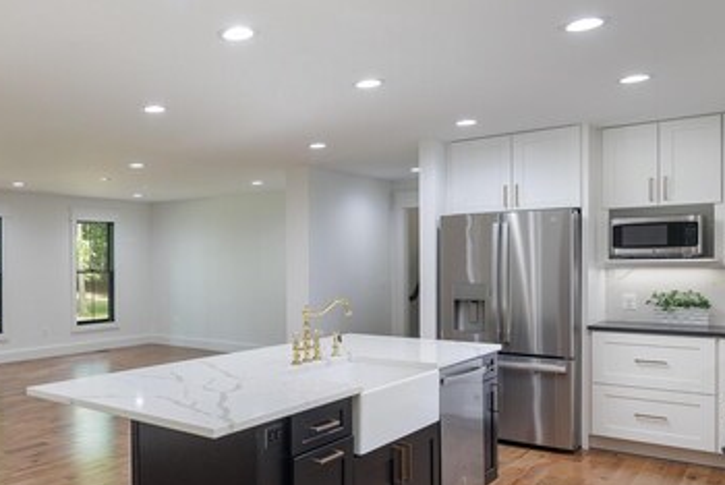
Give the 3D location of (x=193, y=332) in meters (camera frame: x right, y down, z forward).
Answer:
(-2.79, 1.49, 10.51)

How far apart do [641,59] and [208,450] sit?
2854 mm

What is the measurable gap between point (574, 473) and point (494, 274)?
1549 mm

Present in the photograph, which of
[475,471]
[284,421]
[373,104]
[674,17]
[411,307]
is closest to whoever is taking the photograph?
[284,421]

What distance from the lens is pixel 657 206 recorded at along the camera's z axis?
16.5 feet

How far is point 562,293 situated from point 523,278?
30cm

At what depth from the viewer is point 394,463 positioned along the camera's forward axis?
288cm

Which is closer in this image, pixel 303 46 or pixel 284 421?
pixel 284 421

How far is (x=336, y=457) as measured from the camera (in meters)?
2.47

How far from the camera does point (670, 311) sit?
5.11 metres

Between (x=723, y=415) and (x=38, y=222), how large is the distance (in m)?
8.64

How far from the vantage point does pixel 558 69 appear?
12.0ft

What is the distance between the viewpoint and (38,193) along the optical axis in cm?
915

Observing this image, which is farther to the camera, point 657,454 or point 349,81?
point 657,454

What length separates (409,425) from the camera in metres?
2.97

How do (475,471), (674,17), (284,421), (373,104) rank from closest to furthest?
(284,421)
(674,17)
(475,471)
(373,104)

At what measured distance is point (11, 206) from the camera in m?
8.88

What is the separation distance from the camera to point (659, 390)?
477 centimetres

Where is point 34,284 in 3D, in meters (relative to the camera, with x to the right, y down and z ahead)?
(-4.79, 0.62, 9.15)

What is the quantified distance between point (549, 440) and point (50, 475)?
355cm

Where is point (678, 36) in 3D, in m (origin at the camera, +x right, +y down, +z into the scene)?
(1.42, -0.92, 3.21)

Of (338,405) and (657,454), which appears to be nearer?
(338,405)

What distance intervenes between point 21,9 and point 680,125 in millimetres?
4328
